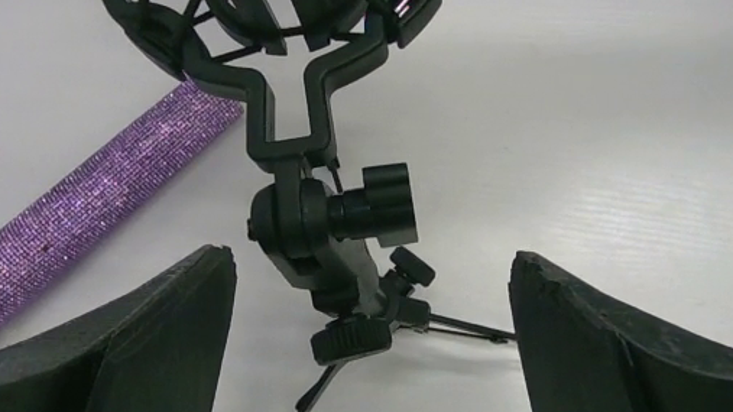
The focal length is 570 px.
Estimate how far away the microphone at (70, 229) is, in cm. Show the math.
Actual span: about 3.7 cm
Endpoints: (42, 198), (90, 250)
Span in the image = sqrt((90 - 42)^2 + (250 - 198)^2) = 71 px
Distance from the camera = focal length * actual span / span in the image = 570 * 3.7 / 71 = 29.7 cm
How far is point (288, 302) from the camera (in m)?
0.31
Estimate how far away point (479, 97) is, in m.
0.34
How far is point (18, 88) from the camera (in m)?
0.38
